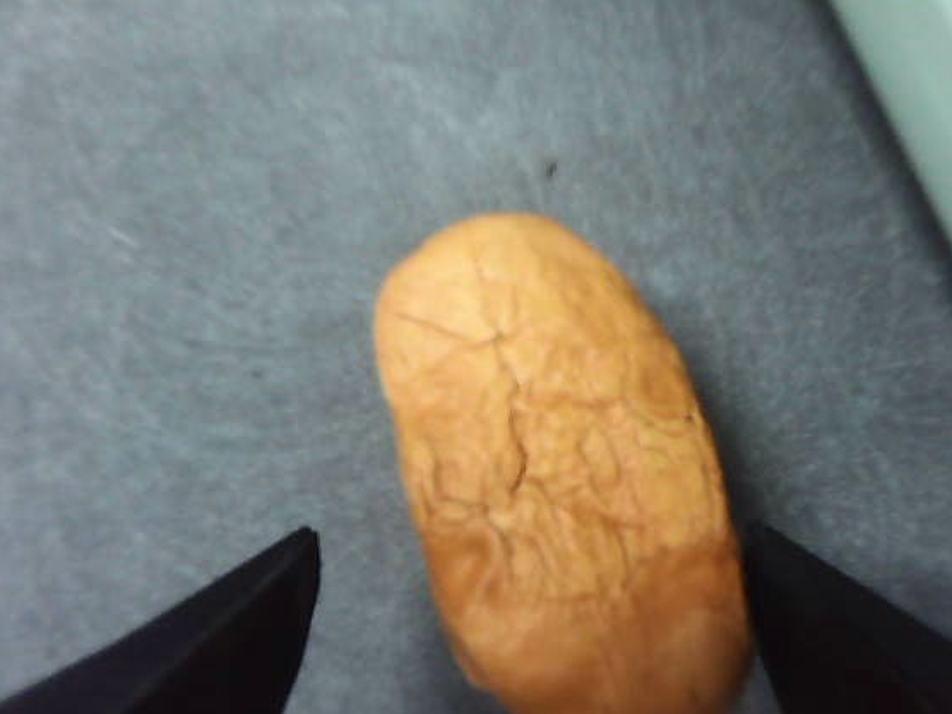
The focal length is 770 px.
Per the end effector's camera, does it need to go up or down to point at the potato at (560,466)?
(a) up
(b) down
(a)
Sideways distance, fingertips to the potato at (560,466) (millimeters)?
Right by 4 mm.
